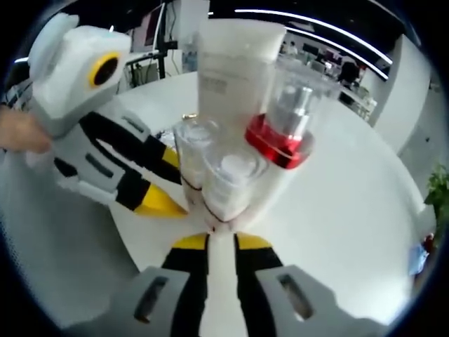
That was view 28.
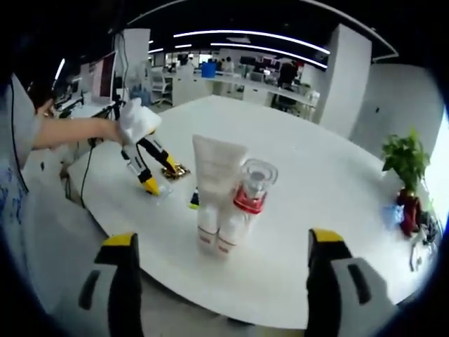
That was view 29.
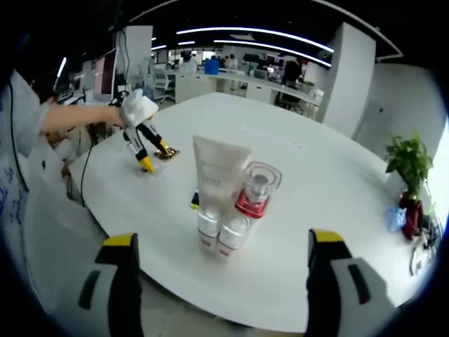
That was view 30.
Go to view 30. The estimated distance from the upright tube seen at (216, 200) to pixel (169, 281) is 16.4cm.
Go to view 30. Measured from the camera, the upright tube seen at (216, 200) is 17.8cm away.
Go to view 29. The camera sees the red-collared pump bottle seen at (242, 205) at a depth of 16.5cm.
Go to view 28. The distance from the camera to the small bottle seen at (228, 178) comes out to 6.8cm.
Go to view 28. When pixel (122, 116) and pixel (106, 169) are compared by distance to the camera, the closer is pixel (106, 169).
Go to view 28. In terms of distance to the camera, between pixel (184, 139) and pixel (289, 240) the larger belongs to pixel (289, 240).
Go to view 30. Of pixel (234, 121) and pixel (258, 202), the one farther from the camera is pixel (234, 121).
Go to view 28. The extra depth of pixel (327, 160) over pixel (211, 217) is 16.1cm.
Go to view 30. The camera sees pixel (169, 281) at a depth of 17.3cm.
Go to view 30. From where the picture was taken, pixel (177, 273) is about 18.8cm away.
